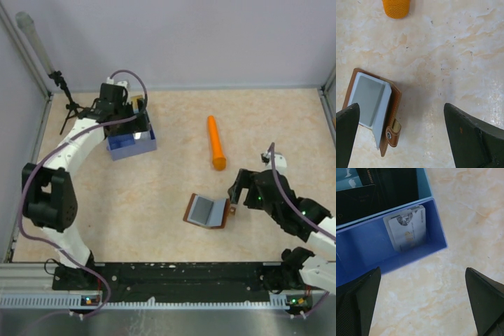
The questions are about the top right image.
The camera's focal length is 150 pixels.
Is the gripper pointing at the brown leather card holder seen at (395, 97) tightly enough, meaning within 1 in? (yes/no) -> No.
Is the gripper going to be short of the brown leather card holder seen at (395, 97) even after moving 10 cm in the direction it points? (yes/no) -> No.
